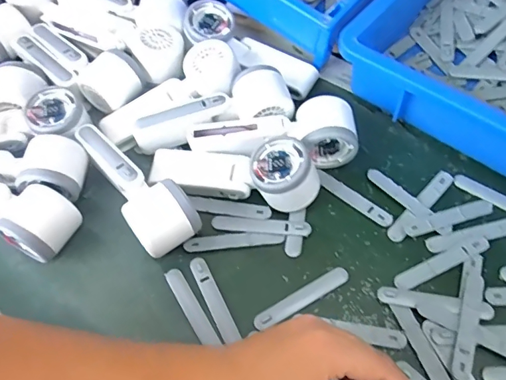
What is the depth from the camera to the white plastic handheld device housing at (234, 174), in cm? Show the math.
Edge pixels: (155, 151), (320, 185)
Physical span across the view ≈ 16.2 cm
Span in the image = √((320 - 155)² + (185 - 151)²) = 168 px
Focal length ≈ 460 px
Distance = focal length × physical span / span in the image = 460 × 16.2 / 168 = 44.4 cm
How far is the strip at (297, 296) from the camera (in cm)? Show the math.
Edge pixels: (254, 327), (347, 271)
Physical span across the view ≈ 9.7 cm
Span in the image = √((347 - 254)² + (327 - 271)²) = 109 px
Distance = focal length × physical span / span in the image = 460 × 9.7 / 109 = 40.9 cm
